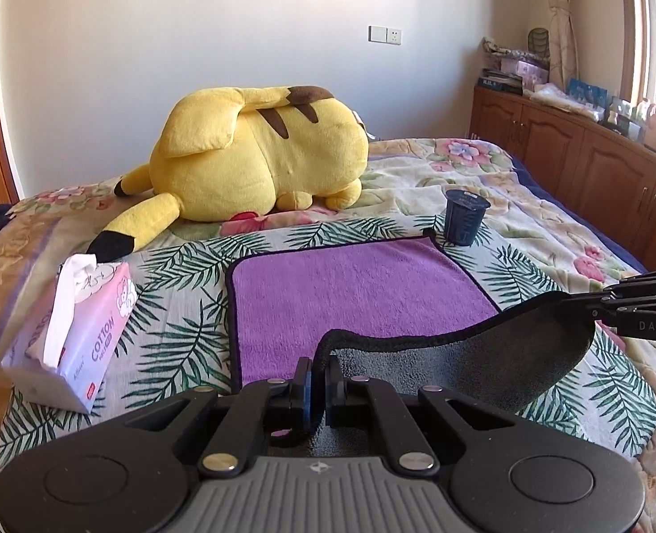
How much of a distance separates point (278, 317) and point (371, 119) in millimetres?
1492

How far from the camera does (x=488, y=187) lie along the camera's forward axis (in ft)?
2.370

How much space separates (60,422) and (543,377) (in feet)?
1.268

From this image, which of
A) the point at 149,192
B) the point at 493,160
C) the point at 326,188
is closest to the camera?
the point at 326,188

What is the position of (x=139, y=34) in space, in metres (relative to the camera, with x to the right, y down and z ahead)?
(-0.800, -1.028, 0.999)

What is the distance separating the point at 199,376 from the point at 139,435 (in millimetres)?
209

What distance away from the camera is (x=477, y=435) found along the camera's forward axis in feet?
0.210

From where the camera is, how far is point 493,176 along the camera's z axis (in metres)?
0.779

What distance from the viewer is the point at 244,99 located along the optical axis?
1.572 ft

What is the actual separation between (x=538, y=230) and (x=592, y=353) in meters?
0.348

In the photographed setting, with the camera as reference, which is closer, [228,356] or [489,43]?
[228,356]

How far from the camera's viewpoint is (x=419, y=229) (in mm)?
492

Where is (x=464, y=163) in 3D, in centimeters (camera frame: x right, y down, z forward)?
(38.0, -29.0, 83.9)

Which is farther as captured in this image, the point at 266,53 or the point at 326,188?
the point at 266,53

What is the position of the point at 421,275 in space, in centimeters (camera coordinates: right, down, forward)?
(11.1, 1.0, 38.4)

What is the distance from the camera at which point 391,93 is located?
149.1 centimetres

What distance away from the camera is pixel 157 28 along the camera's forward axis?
1.013 meters

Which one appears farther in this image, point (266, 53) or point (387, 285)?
point (266, 53)

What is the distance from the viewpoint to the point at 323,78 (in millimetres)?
1376

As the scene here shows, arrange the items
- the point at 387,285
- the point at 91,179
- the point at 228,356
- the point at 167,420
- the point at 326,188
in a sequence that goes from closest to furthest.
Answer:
the point at 167,420 < the point at 228,356 < the point at 387,285 < the point at 326,188 < the point at 91,179

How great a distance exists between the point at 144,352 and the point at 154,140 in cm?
138.1

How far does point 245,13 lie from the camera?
110.2 centimetres

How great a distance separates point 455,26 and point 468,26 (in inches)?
3.43
